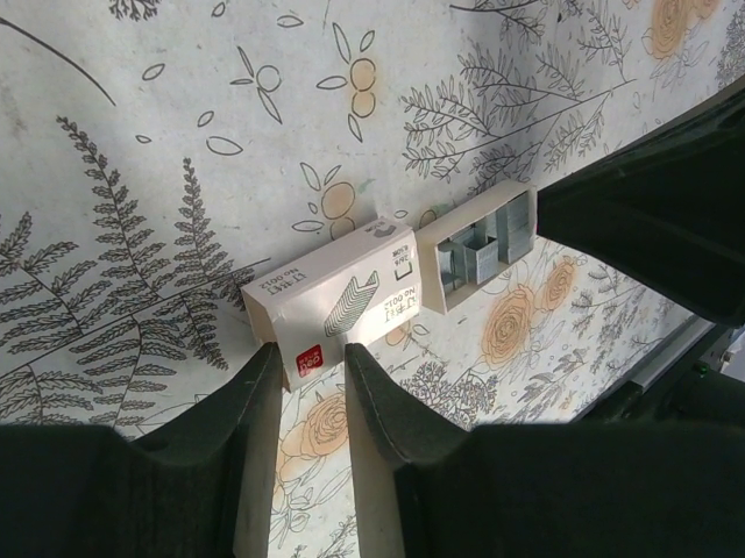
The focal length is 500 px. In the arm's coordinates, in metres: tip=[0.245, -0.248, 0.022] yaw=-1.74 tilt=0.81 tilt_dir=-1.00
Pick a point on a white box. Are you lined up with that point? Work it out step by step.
White box: pixel (332, 301)
Where the gripper would land if lowered straight down: (315, 347)
Offset right in the image ≈ 0.002 m
Offset up in the image ≈ 0.016 m
Image right, in the arm's axes = (cos(yaw), sin(yaw)) = (cos(-1.74), sin(-1.74)) = (-0.168, -0.986)
Image up, in the arm's axes = (-sin(yaw), cos(yaw)) = (0.986, -0.168)
Move = offset right × image right + offset up × image up = 0.002 × (-0.168, -0.986) + 0.016 × (0.986, -0.168) = (0.015, -0.005) m
Goal = tip + move = (0.245, -0.248) + (0.015, -0.005) = (0.260, -0.253) m
Distance to move = √(0.015² + (-0.005)²) = 0.016 m
Lined up (within 0.02 m)? 0.016 < 0.02, so yes
